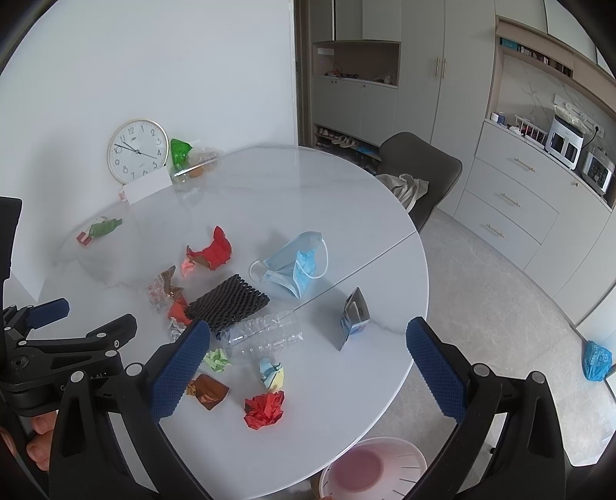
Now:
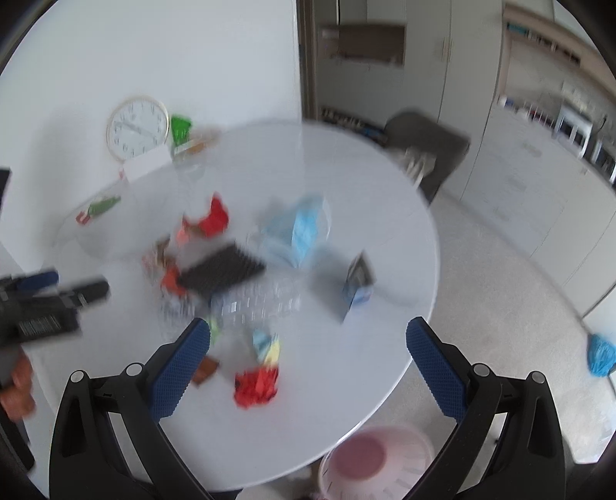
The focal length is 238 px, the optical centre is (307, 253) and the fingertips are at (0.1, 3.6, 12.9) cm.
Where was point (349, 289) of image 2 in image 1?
[346, 319]
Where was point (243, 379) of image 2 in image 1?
[252, 403]
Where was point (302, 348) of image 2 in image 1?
[305, 375]
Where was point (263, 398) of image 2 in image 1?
[271, 420]
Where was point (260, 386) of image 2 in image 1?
[268, 410]
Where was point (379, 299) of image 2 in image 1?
[374, 327]
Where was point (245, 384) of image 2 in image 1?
[254, 408]
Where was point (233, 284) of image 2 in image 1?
[239, 315]
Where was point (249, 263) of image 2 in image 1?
[253, 294]
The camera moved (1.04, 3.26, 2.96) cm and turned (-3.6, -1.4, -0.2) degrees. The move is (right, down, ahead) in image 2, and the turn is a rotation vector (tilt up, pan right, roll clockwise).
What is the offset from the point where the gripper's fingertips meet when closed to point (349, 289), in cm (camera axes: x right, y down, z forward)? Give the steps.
Same point in image 1: (346, 319)
Lens distortion: too large to triangulate
Depth ≈ 32.7 cm
Right of the camera ≈ 5.9 cm
Down from the camera ≈ 5.1 cm
From the fingertips = (right, down, depth) − fingertips = (5.9, 5.1, 32.7) − (0.1, 3.6, 12.9) = (5.8, 1.5, 19.8) cm
Between the fingers? no
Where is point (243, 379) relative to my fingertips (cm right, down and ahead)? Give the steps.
Same point in image 1: (252, 403)
Lens distortion: too large to triangulate
Depth ≈ 25.2 cm
Right of the camera ≈ -7.8 cm
Down from the camera ≈ 15.4 cm
From the fingertips = (right, down, depth) − fingertips = (-7.8, 15.4, 25.2) − (0.1, 3.6, 12.9) = (-7.9, 11.8, 12.3) cm
Between the fingers? no
